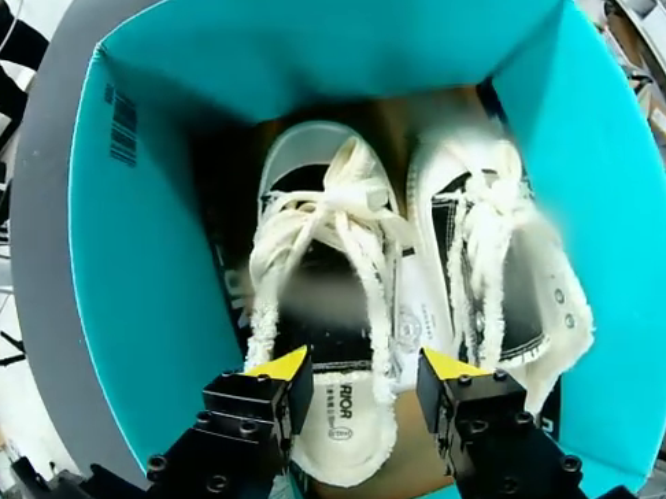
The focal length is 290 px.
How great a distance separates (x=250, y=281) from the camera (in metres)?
0.218

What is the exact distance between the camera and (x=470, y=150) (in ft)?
0.553

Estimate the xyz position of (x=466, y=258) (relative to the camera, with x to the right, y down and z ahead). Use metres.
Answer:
(0.077, 0.005, 0.155)

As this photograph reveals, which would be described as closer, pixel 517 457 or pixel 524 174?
pixel 517 457

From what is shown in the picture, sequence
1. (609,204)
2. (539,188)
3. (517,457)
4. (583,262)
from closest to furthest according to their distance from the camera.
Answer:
(517,457), (609,204), (583,262), (539,188)

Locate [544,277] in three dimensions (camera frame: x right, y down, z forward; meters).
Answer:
(0.133, 0.018, 0.147)

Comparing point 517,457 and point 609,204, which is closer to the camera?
point 517,457

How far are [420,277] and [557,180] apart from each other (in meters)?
0.136

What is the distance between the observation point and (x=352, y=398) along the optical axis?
185mm

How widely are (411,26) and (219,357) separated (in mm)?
235

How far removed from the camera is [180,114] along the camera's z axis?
0.169 metres

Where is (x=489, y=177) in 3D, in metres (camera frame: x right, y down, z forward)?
(0.097, -0.046, 0.158)

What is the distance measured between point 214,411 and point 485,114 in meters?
0.292

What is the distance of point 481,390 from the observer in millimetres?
72

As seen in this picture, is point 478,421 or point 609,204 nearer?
point 478,421

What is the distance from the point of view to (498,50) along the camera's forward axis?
16.3cm

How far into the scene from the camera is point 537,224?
136 mm

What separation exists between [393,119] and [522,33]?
0.136 metres

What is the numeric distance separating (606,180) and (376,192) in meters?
0.156

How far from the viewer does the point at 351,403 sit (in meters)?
0.185

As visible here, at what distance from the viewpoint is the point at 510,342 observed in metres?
0.134

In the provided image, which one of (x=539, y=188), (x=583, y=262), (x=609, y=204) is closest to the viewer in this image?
(x=609, y=204)

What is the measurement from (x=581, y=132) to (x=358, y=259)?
176 millimetres
